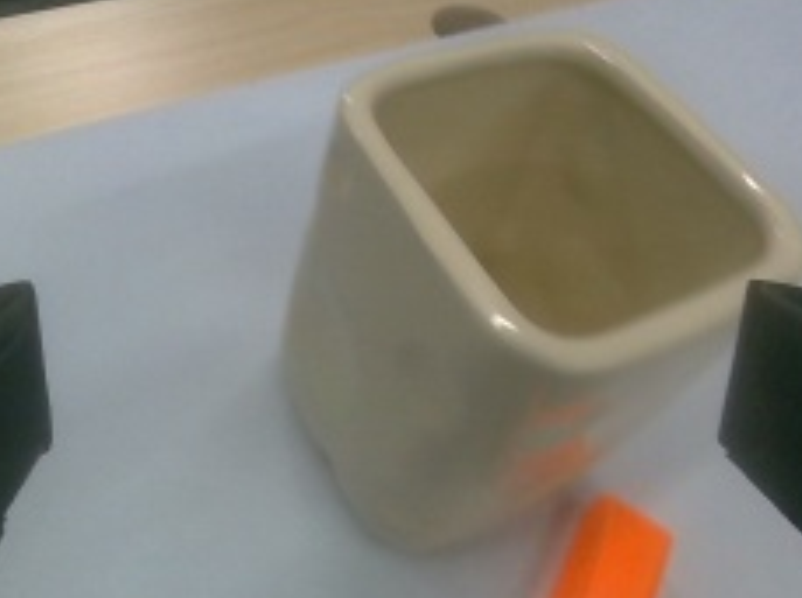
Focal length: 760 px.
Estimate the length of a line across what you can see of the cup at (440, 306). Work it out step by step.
Physical size: about 12.1 cm
Endpoints: (310, 428), (669, 94)
Size in pixels = sqrt((669 - 310)^2 + (428 - 94)^2) = 490 px
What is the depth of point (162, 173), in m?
0.28
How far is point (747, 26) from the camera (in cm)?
41.6
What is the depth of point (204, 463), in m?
0.21
